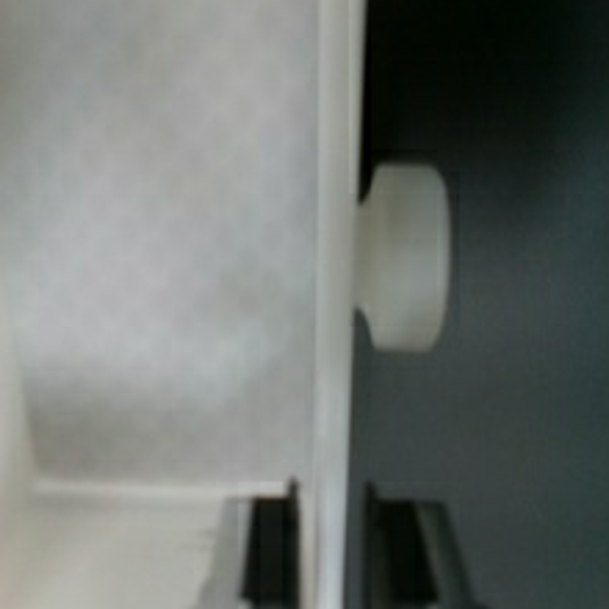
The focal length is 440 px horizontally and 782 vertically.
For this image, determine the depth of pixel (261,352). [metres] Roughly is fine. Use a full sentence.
Along the camera's viewing axis, pixel (261,352) is 0.11 m out.
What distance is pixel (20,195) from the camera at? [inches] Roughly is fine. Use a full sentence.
Measured from the camera, pixel (20,195) is 4 in away.
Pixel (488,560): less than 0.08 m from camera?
No.
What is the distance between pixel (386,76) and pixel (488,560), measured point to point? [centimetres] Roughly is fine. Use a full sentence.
Measured point to point, pixel (386,76) and pixel (488,560) are 9 cm apart.
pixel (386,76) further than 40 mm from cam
Yes.
